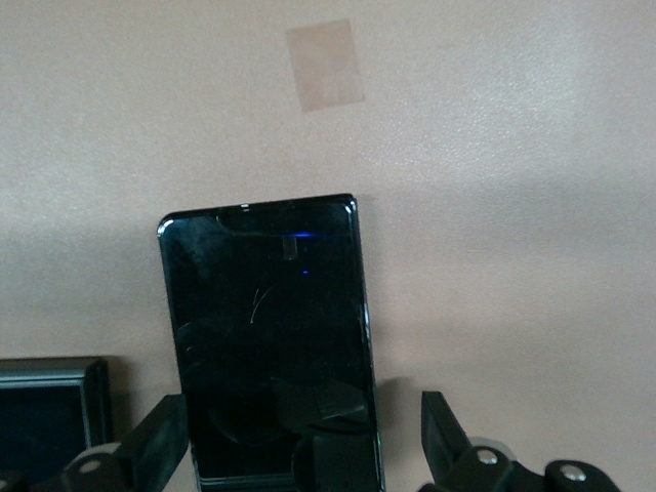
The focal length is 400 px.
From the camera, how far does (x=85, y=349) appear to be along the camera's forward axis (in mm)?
151

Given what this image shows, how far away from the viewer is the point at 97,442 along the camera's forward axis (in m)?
0.144

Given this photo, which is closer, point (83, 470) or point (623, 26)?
point (83, 470)

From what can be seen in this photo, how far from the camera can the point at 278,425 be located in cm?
14.4

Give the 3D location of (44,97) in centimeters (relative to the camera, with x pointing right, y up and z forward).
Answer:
(-10.1, 5.4, 13.8)

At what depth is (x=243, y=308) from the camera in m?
0.139

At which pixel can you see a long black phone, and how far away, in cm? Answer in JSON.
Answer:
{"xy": [268, 338], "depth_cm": 14.1}

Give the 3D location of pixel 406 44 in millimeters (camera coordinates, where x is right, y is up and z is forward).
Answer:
(27, 75, 143)

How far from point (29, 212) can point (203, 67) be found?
0.082 m

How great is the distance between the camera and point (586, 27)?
0.478 feet

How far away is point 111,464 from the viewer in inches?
4.11

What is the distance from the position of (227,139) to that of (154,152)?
0.087 feet

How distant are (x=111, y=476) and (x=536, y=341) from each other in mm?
153

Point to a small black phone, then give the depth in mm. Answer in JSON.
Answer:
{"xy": [45, 415], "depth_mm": 140}

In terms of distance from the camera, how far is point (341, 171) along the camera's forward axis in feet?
0.485

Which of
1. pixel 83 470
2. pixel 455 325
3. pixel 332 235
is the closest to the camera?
pixel 83 470

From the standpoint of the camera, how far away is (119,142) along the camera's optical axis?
142mm

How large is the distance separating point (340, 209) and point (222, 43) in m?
0.072
